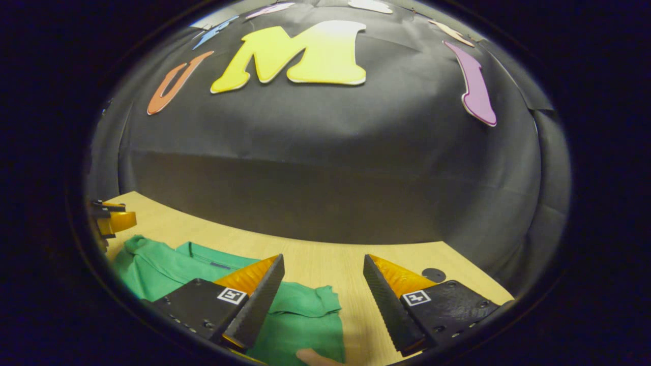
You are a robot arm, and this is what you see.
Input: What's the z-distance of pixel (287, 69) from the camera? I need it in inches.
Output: 9.3
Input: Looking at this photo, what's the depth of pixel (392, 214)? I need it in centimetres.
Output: 30.4
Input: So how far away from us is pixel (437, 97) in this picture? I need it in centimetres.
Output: 21.5
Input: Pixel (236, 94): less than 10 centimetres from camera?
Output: no
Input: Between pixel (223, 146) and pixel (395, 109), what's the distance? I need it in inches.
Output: 12.7
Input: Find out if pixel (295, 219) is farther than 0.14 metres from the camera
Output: yes
